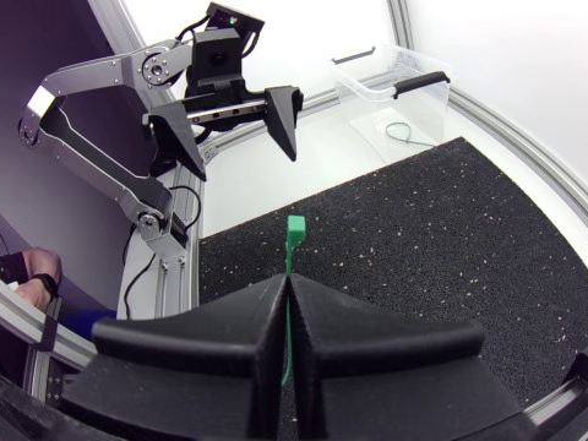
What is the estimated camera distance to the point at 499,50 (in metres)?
0.372

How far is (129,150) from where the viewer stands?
6.955 ft

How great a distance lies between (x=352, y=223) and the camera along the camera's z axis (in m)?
0.447

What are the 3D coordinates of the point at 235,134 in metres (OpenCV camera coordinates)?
(-0.170, -0.251, 0.775)

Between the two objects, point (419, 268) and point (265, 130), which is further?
point (265, 130)

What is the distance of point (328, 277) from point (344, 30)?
0.676m

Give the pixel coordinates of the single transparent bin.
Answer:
[363, 94]

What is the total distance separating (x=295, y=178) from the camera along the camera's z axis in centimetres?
59.3

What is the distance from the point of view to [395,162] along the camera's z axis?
0.509 m

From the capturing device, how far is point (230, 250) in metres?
0.495

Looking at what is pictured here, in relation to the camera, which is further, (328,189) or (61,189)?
(61,189)

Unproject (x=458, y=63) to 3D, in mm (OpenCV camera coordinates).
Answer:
(417, -388, 526)

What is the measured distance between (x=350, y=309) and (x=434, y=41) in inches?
31.62

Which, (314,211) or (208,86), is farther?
(314,211)

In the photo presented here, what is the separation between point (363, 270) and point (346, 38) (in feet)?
2.150

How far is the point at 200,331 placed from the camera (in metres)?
0.044

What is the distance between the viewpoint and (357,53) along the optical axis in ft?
1.887

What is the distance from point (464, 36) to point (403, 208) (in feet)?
1.496
